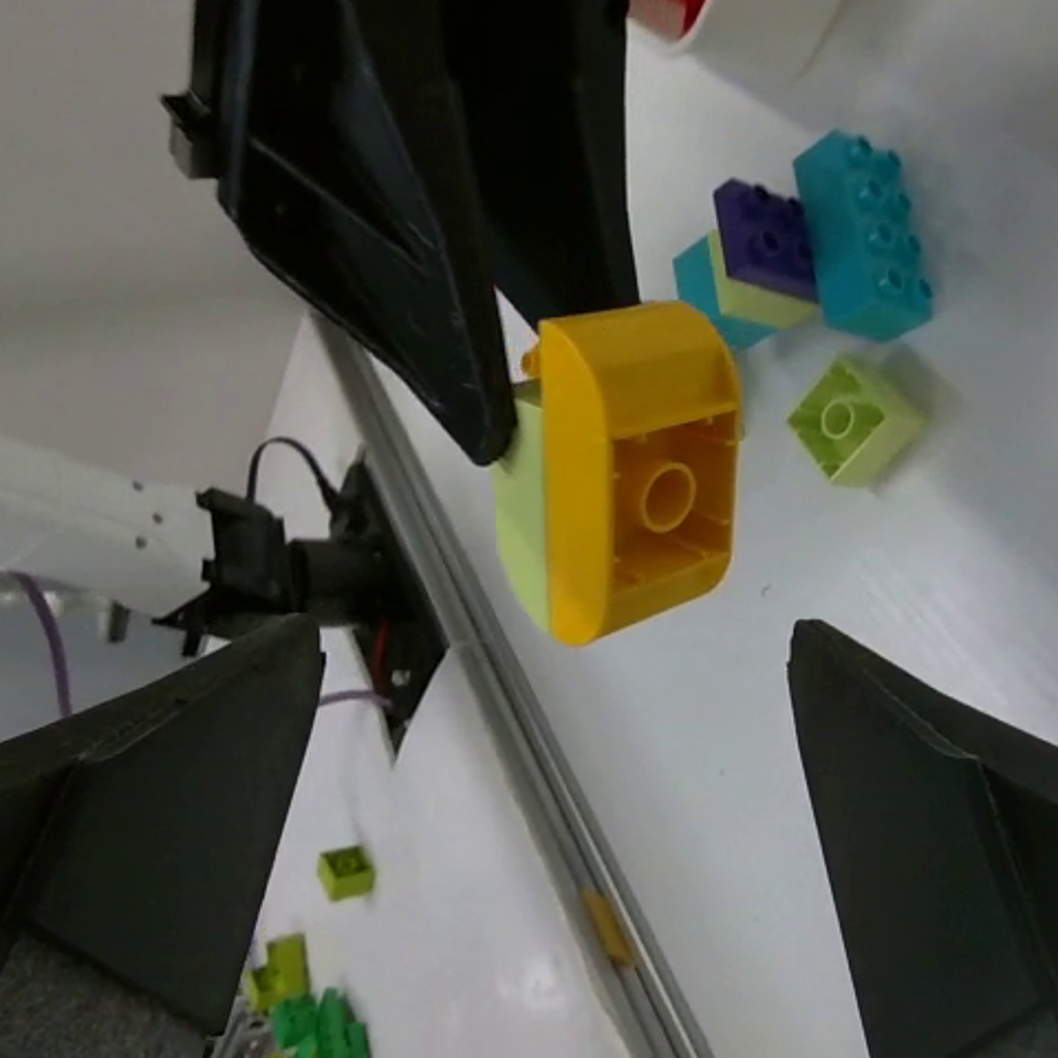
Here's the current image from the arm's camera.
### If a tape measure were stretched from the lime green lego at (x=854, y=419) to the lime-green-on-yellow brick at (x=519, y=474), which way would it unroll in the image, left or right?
Left.

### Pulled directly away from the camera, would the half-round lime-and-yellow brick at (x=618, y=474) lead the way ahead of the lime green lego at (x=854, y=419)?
No.

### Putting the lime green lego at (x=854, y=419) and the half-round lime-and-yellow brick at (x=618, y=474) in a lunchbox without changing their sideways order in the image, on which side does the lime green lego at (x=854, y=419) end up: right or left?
Right.

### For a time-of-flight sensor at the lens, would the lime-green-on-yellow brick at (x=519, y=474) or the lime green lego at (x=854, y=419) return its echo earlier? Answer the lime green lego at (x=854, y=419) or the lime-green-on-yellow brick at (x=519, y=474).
The lime-green-on-yellow brick.

